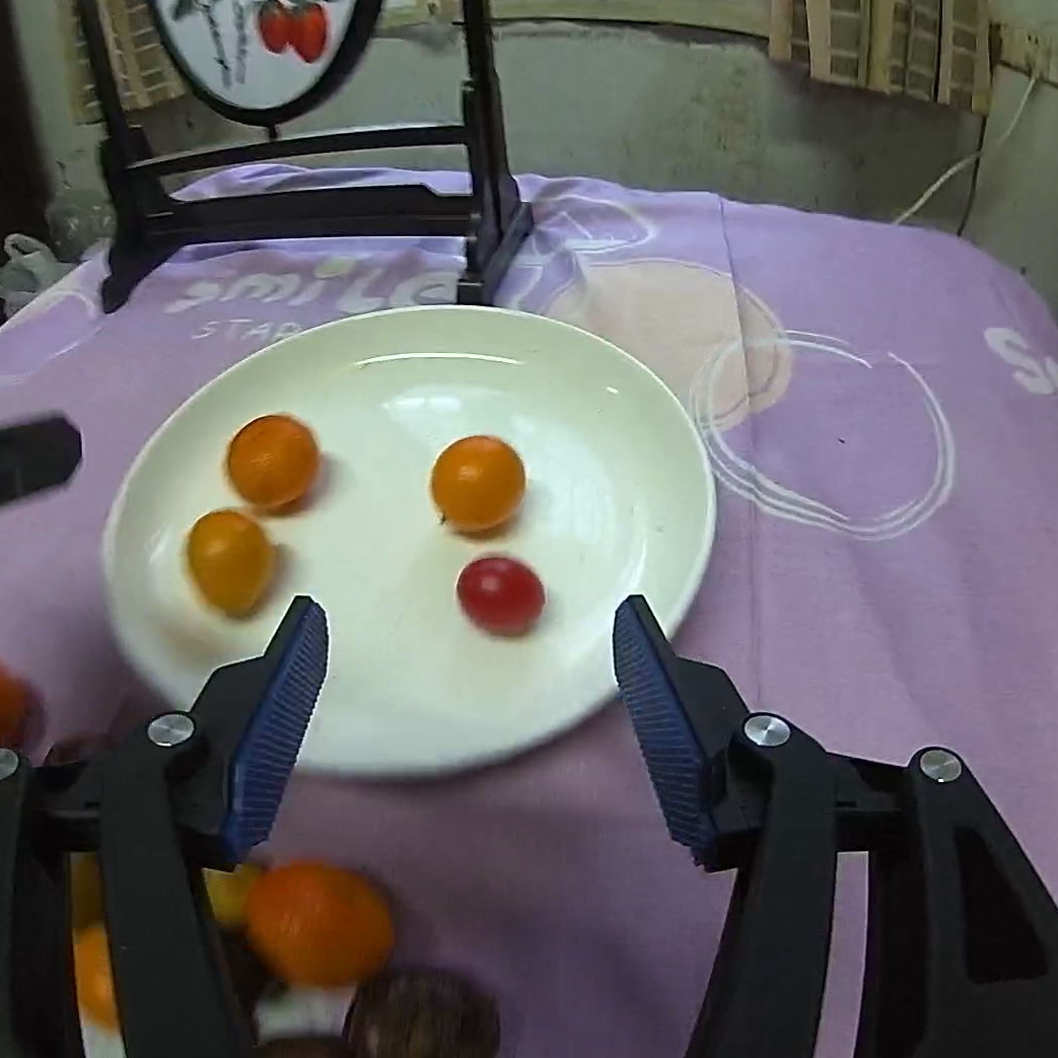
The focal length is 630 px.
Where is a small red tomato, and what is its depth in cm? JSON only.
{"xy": [499, 594], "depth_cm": 21.0}
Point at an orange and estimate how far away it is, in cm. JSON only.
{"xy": [319, 924], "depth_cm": 12.5}
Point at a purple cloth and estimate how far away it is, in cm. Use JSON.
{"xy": [944, 558], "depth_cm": 21.4}
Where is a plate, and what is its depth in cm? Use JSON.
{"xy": [618, 512], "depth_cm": 25.9}
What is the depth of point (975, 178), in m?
0.69
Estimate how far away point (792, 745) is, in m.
0.07
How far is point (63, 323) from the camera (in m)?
0.47
